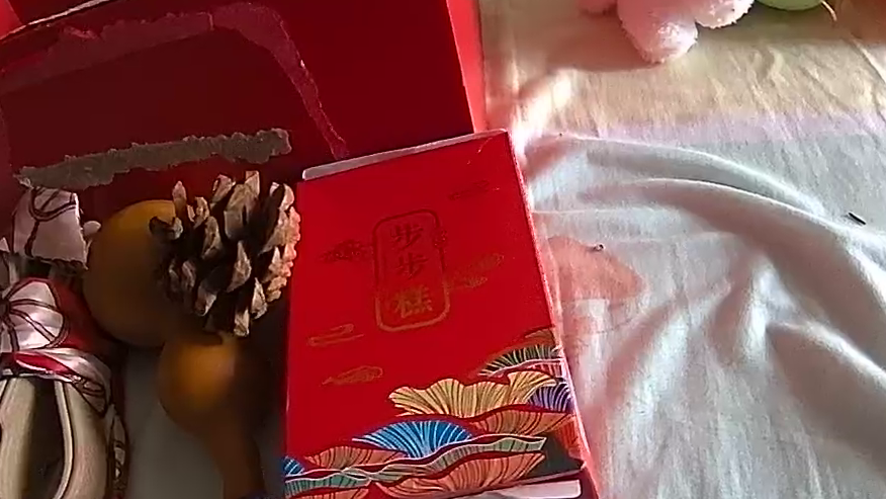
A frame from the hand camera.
Leave the rightmost of the two items and take the other. Which one gets taken, the red packet near (431,397) or the pine cone?
The pine cone.
To crop the pine cone out of this picture while leaving the red packet near (431,397) in, which edge, right or left, should the crop come from?
Left.
If a slot were cut just big enough for the red packet near (431,397) to pass through lying flat, could the pine cone also pass through it?
Yes.
Which would use up less space in a suitcase: the pine cone or the red packet near (431,397)?
The pine cone.
In a top-to-bottom list of what's in the photo, would the red packet near (431,397) be placed after the pine cone?
Yes.
